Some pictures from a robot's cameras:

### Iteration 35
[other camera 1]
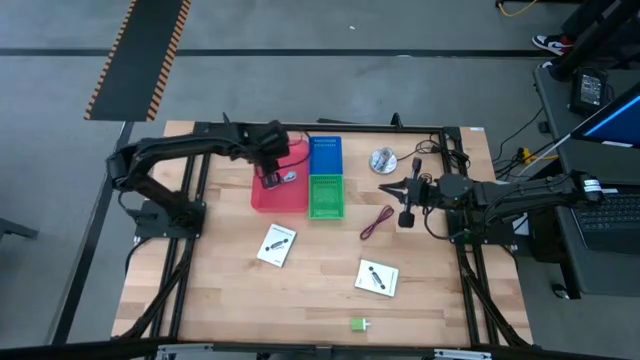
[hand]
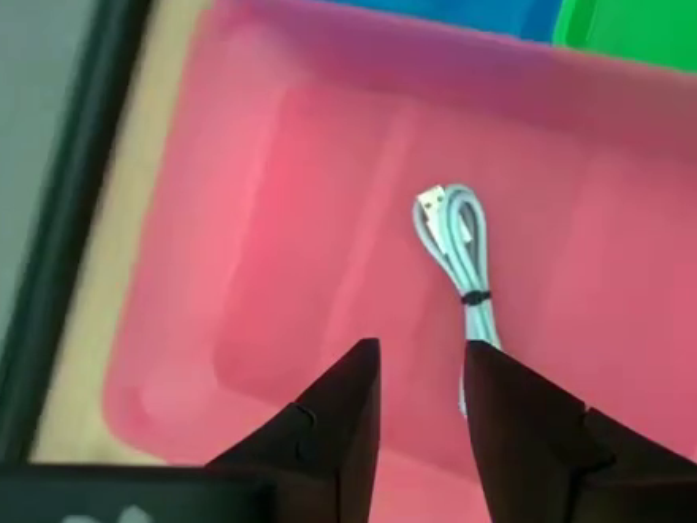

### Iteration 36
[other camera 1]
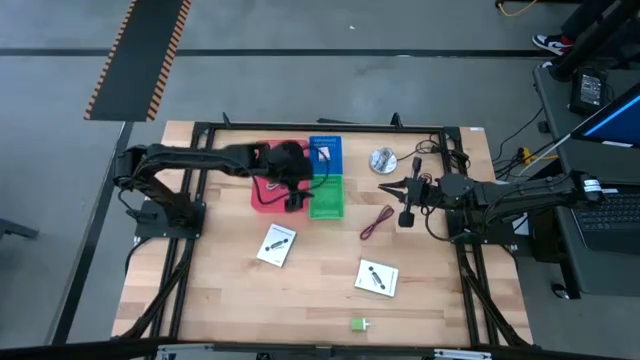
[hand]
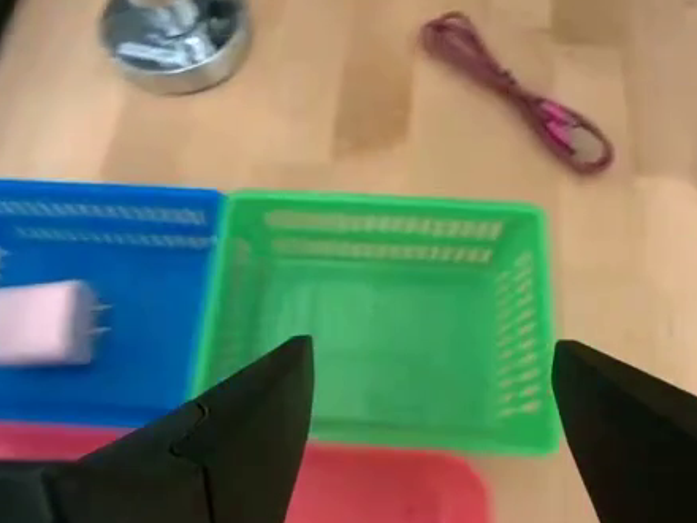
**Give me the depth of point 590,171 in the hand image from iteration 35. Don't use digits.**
twenty-two centimetres


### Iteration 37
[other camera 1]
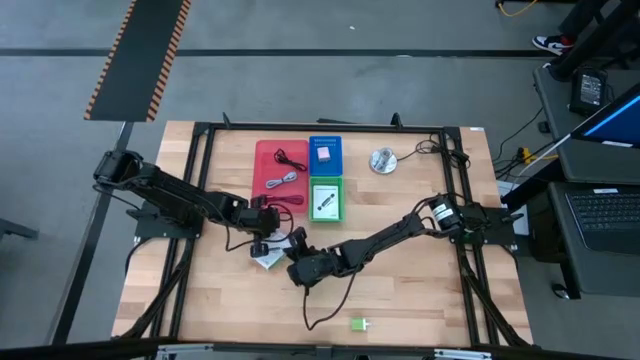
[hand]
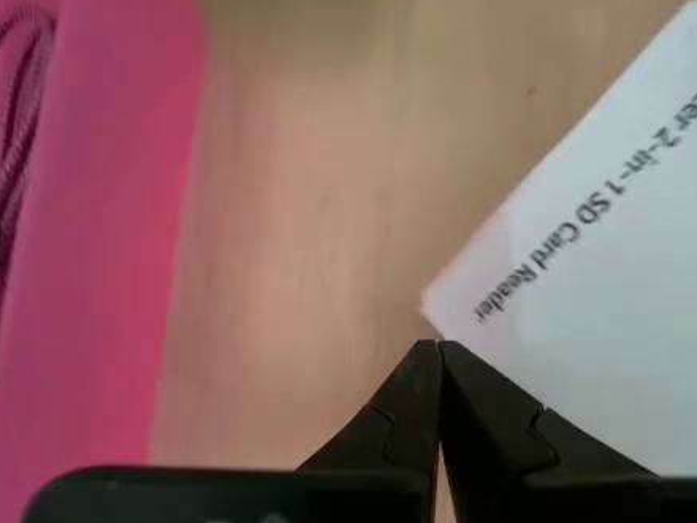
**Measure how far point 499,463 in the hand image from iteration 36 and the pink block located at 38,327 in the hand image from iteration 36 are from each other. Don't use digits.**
twenty-four centimetres

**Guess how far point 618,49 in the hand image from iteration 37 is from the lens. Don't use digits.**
fourteen centimetres

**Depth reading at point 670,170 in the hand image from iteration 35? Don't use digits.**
twenty-one centimetres

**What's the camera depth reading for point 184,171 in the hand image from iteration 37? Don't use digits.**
fifteen centimetres

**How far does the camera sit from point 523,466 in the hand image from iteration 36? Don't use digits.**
twenty-five centimetres

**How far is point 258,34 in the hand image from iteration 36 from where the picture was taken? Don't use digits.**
thirty-six centimetres

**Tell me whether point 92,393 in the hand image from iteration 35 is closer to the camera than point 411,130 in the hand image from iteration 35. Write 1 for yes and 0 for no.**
0

